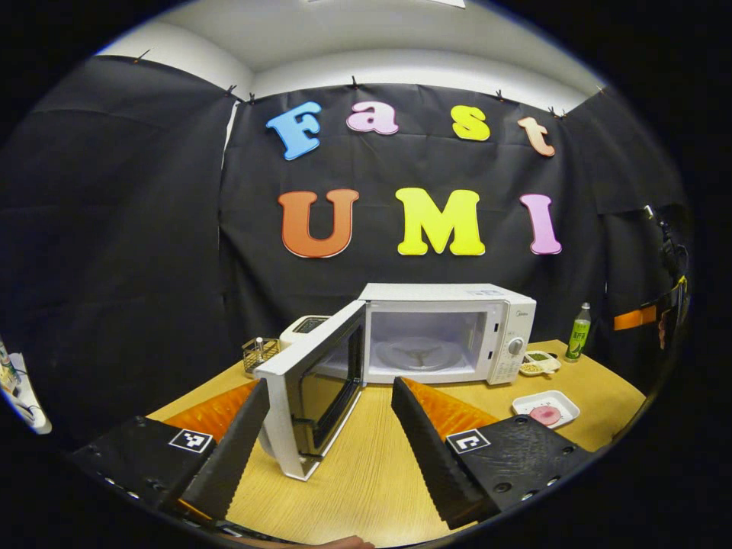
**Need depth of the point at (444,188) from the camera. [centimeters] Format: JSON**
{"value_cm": 85.2}

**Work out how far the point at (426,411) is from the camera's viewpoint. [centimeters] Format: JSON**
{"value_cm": 10.0}

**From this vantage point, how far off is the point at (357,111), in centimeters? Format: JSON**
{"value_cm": 84.1}

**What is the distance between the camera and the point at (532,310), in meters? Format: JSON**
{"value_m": 0.434}

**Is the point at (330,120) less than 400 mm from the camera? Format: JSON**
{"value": false}

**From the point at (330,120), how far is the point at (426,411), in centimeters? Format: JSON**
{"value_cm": 113.1}

